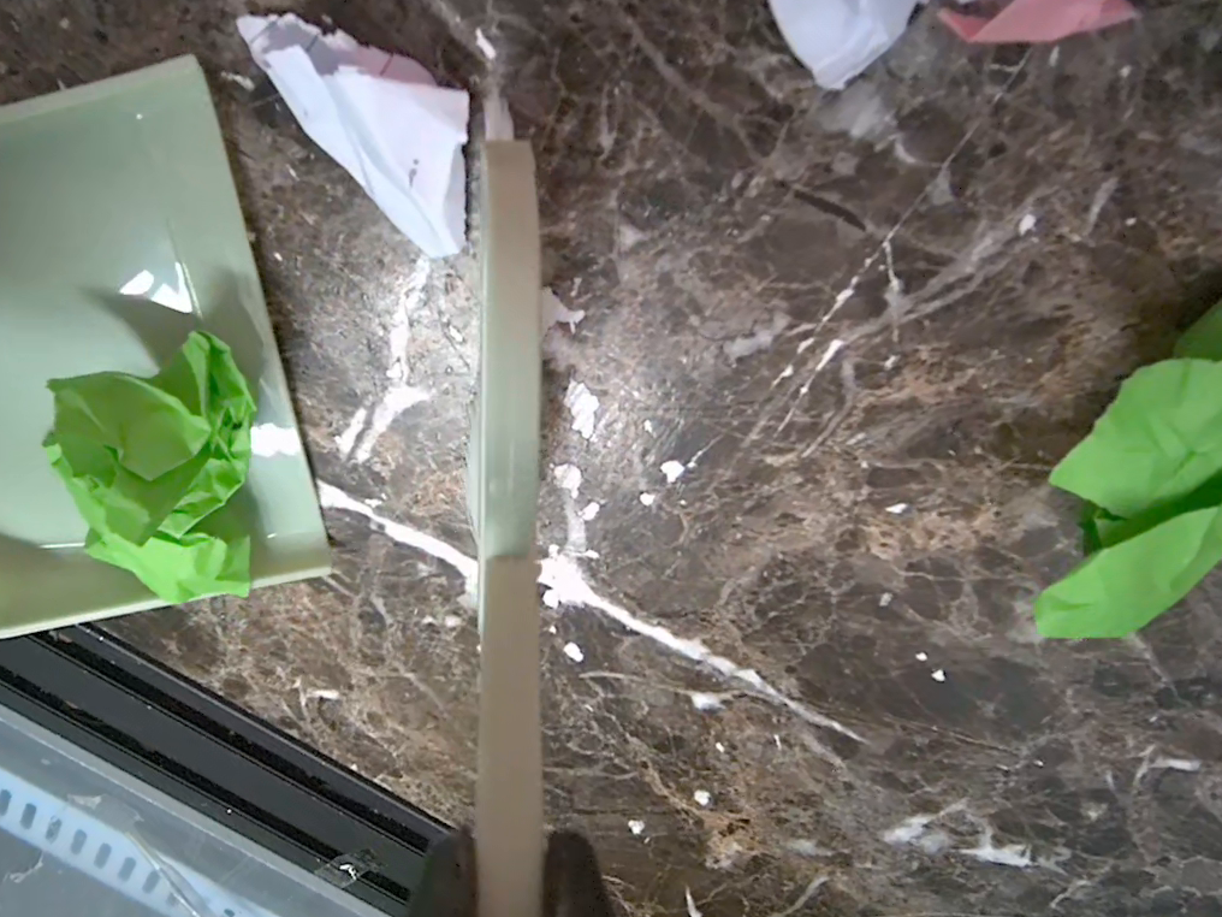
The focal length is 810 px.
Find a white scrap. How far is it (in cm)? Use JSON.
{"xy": [365, 136], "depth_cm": 17.7}
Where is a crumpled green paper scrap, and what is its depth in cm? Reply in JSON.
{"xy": [160, 471], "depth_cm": 19.8}
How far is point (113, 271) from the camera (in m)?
0.207
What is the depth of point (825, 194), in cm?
17.4
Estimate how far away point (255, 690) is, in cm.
27.5
